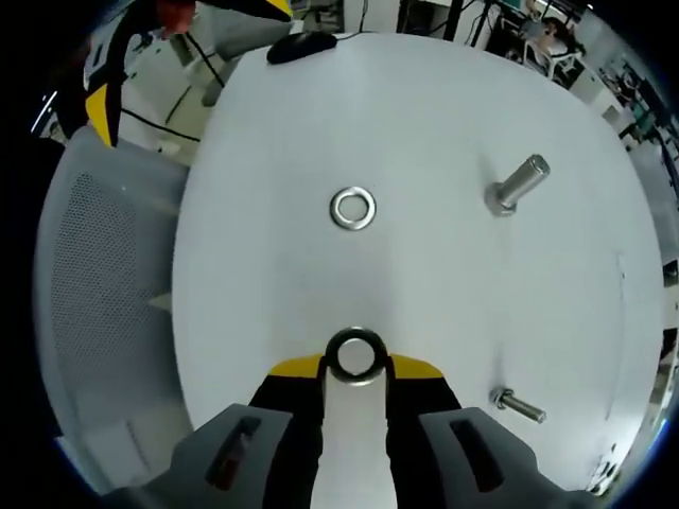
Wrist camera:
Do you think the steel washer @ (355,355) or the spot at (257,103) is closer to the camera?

It looks like the steel washer @ (355,355) is nearer.

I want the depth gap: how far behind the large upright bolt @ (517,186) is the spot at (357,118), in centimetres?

Close to 6.1 centimetres.

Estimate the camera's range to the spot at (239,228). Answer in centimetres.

Roughly 16.6 centimetres from the viewpoint.

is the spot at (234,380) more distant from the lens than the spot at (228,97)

no

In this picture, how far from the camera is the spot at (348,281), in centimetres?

About 15.4 centimetres from the camera.

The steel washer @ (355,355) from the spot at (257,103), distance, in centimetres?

Close to 27.7 centimetres.

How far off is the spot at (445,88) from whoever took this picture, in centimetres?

I'd say 19.8 centimetres.

